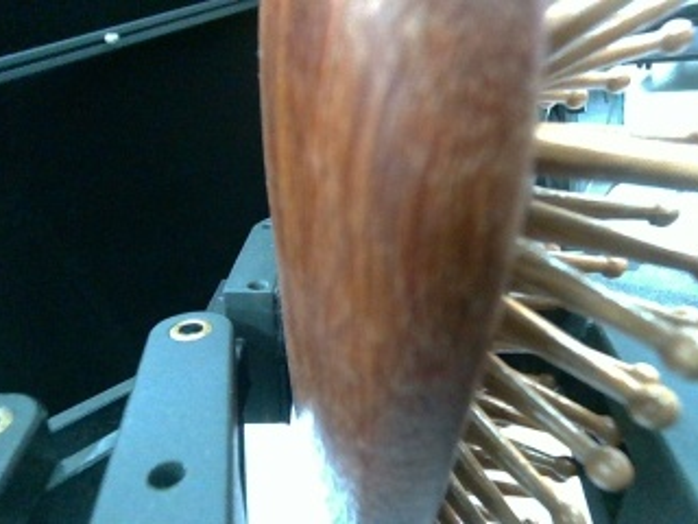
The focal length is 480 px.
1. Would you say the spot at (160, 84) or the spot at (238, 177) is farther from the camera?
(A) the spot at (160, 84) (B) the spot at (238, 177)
B
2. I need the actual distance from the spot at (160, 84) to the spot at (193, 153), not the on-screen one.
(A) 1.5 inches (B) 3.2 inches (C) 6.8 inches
C
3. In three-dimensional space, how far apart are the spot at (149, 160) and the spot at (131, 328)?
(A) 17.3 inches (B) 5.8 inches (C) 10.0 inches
A
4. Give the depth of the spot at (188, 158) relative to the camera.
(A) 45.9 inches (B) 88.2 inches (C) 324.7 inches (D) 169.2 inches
A
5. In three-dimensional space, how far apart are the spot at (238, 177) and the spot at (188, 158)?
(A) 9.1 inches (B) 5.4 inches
B
